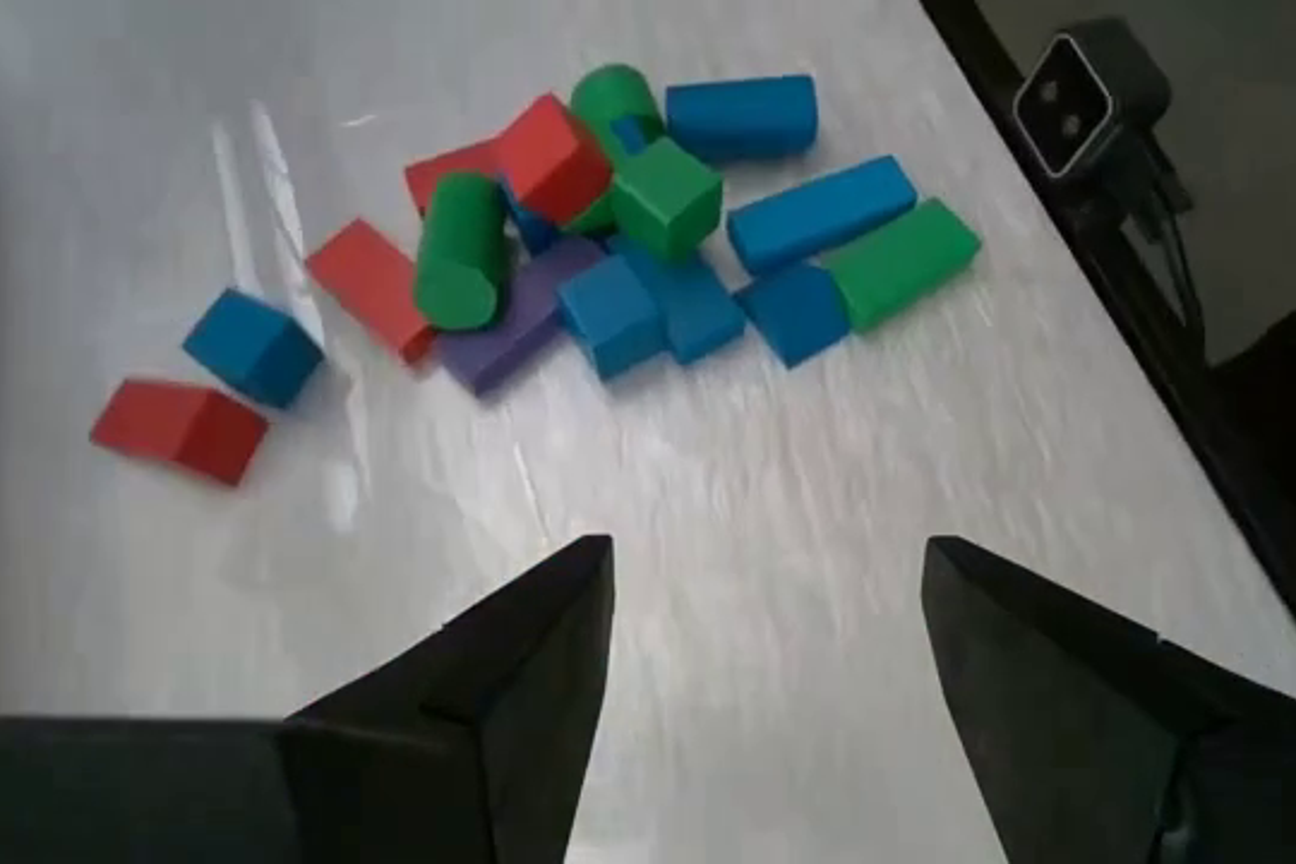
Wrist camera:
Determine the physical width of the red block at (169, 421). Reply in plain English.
About 0.029 m.

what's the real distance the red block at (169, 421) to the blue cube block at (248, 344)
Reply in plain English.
It comes to 0.040 m.

